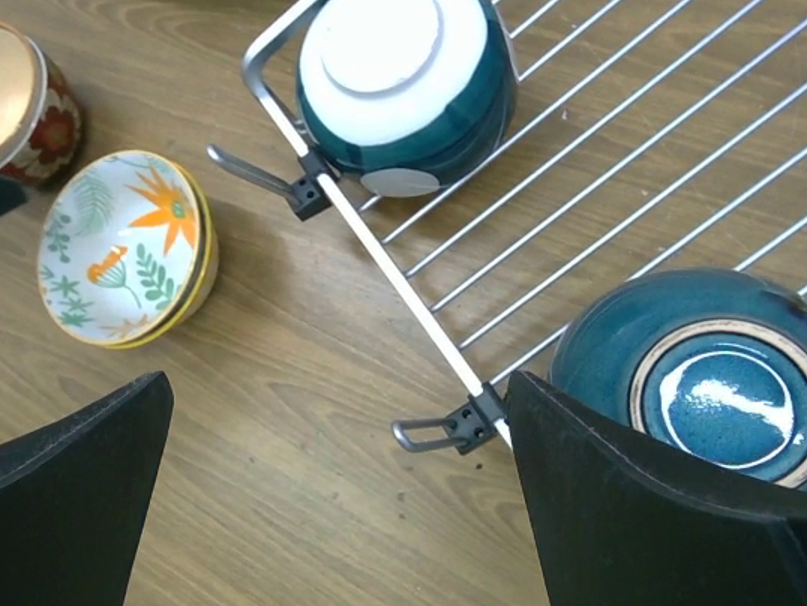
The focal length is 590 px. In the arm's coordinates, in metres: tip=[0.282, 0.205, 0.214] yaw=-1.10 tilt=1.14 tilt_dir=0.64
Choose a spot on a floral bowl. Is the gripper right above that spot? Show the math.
Floral bowl: at (126, 249)
Spot straight below the gripper: (447, 416)
Gap right in the image ≈ -0.222 m
Gap up in the image ≈ 0.120 m
Image right, in the arm's axes = (cos(yaw), sin(yaw)) = (cos(-1.10), sin(-1.10)) = (0.454, -0.891)
Image up, in the arm's axes = (-sin(yaw), cos(yaw)) = (0.891, 0.454)
Move = gap right * image right + gap up * image up = -0.222 * (0.454, -0.891) + 0.120 * (0.891, 0.454) = (0.006, 0.252) m
New position = tip + move = (0.282, 0.205) + (0.006, 0.252) = (0.288, 0.457) m
Distance to move = sqrt(0.006^2 + 0.252^2) = 0.252 m
Lined up (within 0.02 m)? 0.252 >= 0.02, so no
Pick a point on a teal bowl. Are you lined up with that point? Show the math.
Teal bowl: at (410, 132)
Spot straight below the gripper: (447, 416)
Gap right in the image ≈ -0.003 m
Gap up in the image ≈ 0.125 m
Image right, in the arm's axes = (cos(yaw), sin(yaw)) = (cos(-1.10), sin(-1.10)) = (0.454, -0.891)
Image up, in the arm's axes = (-sin(yaw), cos(yaw)) = (0.891, 0.454)
Move = gap right * image right + gap up * image up = -0.003 * (0.454, -0.891) + 0.125 * (0.891, 0.454) = (0.110, 0.059) m
New position = tip + move = (0.282, 0.205) + (0.110, 0.059) = (0.392, 0.264) m
Distance to move = sqrt(0.110^2 + 0.059^2) = 0.125 m
Lined up (within 0.02 m)? 0.125 >= 0.02, so no
